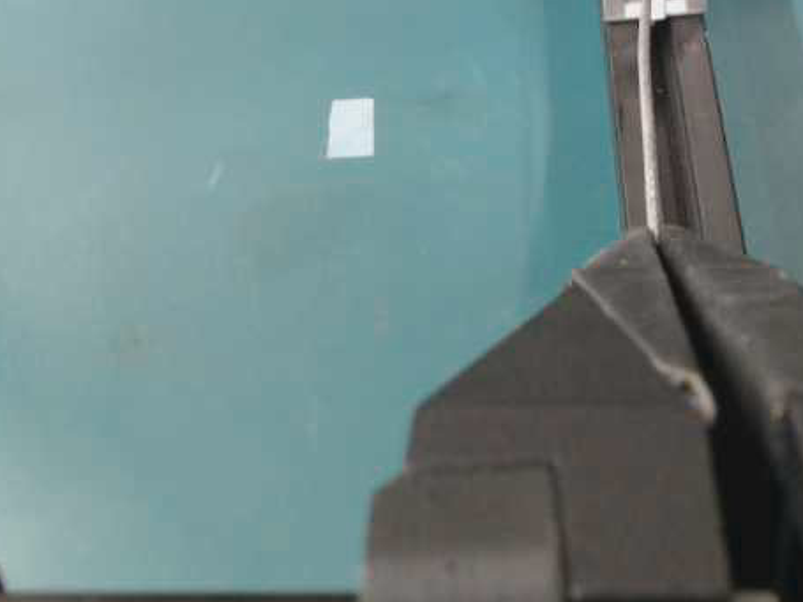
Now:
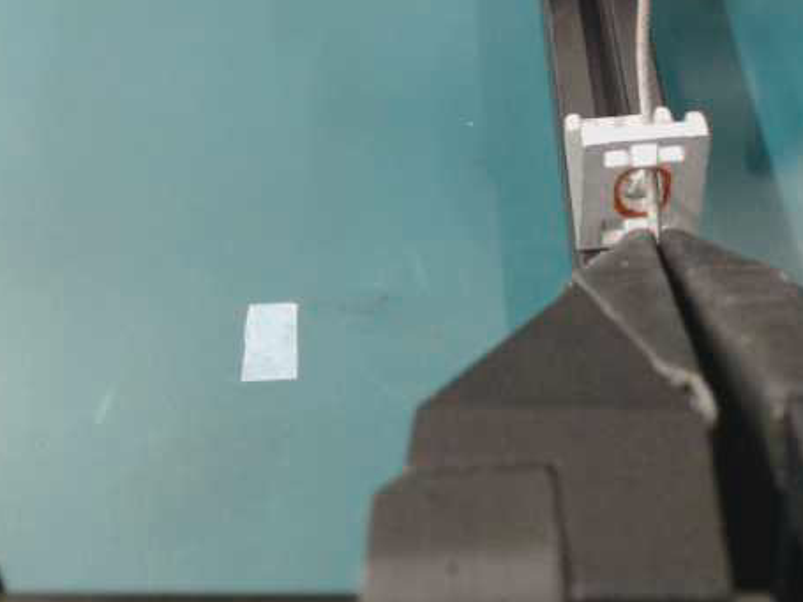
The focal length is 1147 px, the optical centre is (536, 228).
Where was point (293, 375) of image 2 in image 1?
[370, 153]
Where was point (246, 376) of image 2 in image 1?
[331, 154]
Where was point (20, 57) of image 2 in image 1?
out of view
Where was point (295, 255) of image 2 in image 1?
[371, 62]
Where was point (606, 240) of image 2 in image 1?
[628, 10]
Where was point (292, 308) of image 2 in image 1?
[368, 101]
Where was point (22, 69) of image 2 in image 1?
out of view
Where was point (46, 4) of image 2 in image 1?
out of view
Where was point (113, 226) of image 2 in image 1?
[218, 42]
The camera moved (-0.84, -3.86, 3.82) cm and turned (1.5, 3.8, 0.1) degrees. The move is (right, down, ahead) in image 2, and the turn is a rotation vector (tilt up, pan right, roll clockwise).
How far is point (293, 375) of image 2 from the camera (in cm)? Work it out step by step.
In image 1: (370, 153)
Lens distortion: small
Corrected for the turn = (370, 153) rotated by (-1.5, -3.8, -0.1) degrees = (292, 183)
Disparity in y = 183 - 375 = -192 px
Pixels from centre = 183 - 228 = -45 px
Depth = (focal length * move down - pixels from centre * move ahead) / disparity = (1147 * (-3.86) - (-45) * 3.82) / (-192) = (-4427.42 - (-171.9)) / (-192) = -4255.52 / (-192) = 22.2 cm
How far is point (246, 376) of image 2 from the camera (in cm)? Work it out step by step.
In image 1: (331, 154)
Lens distortion: small
Corrected for the turn = (331, 154) rotated by (-1.5, -3.8, -0.1) degrees = (252, 184)
Disparity in y = 184 - 376 = -192 px
Pixels from centre = 184 - 228 = -44 px
Depth = (focal length * move down - pixels from centre * move ahead) / disparity = (1147 * (-3.86) - (-44) * 3.82) / (-192) = (-4427.42 - (-168.08)) / (-192) = -4259.34 / (-192) = 22.2 cm
